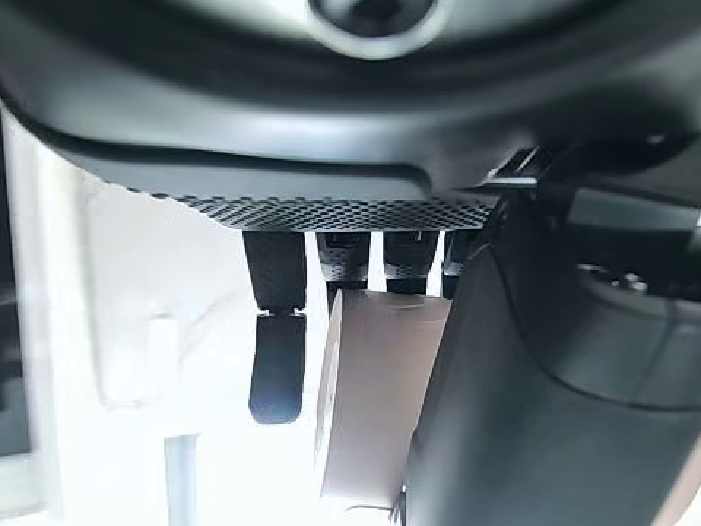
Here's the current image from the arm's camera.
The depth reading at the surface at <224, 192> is seventy-two millimetres.
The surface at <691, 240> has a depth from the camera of fifty-three millimetres.
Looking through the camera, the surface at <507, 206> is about sixty-seven millimetres away.
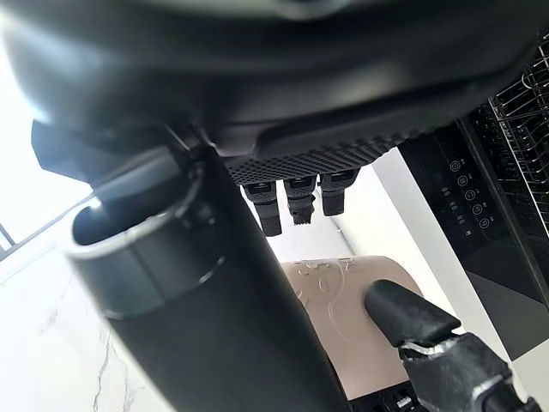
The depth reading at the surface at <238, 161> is seventy-nine millimetres.
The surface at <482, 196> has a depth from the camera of three hundred eighty millimetres.
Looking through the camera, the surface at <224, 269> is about sixty-four millimetres away.
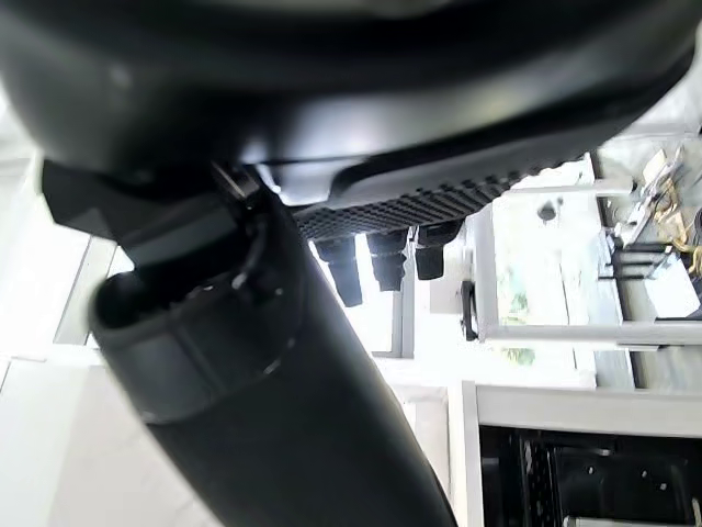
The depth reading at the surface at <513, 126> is sixty-two millimetres.
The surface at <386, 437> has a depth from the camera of seventy-five millimetres.
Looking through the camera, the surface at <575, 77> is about fifty-six millimetres away.
